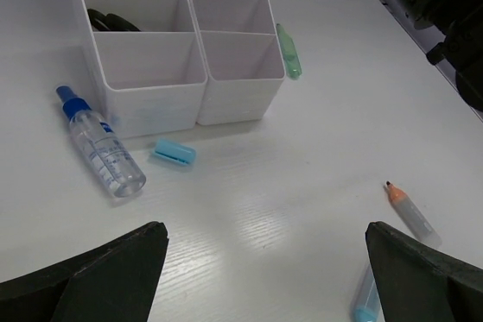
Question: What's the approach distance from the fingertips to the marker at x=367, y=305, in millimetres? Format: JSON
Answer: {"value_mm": 42}

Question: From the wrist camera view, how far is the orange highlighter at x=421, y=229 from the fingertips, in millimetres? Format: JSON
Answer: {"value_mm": 327}

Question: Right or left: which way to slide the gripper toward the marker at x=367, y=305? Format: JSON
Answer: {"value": "right"}

